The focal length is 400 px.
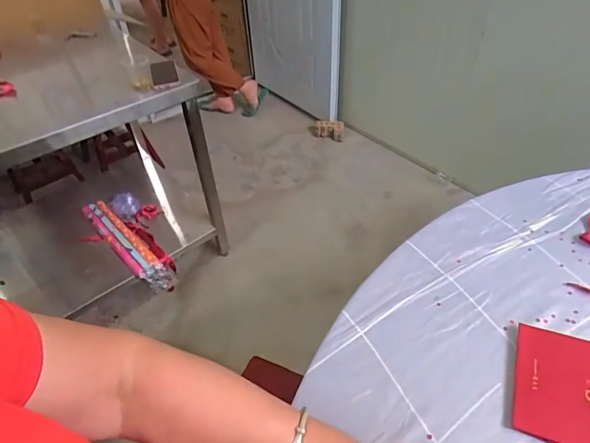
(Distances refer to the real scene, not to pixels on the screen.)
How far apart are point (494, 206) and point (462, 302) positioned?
9.34 inches

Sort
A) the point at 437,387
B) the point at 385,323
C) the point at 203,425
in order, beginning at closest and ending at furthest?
the point at 203,425
the point at 437,387
the point at 385,323

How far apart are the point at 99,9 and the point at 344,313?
1.72m

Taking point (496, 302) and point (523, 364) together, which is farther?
point (496, 302)

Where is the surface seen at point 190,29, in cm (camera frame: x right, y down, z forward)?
(-59.4, -109.9, 233.6)

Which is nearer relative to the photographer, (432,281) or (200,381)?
(200,381)

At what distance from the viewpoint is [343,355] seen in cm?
51.6

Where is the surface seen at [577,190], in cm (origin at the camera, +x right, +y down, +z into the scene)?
(54.6, -6.0, 74.7)

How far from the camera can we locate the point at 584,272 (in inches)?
23.71

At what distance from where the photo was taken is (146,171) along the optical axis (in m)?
2.17

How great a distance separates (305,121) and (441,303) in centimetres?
246.0

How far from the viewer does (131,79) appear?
4.142 ft

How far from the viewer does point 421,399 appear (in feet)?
1.56

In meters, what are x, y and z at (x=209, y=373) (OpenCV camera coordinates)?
(-0.069, 0.125, 0.335)

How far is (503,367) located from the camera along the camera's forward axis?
49.6 centimetres

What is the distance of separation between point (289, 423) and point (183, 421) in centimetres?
8.3

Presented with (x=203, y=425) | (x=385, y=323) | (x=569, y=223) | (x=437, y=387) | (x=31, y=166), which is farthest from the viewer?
(x=31, y=166)

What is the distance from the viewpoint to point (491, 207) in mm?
712

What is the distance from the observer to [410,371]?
0.50 m

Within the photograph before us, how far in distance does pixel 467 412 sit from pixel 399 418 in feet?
0.26

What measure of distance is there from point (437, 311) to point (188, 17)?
2257 millimetres

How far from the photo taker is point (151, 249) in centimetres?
163.8

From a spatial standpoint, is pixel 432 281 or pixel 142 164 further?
pixel 142 164
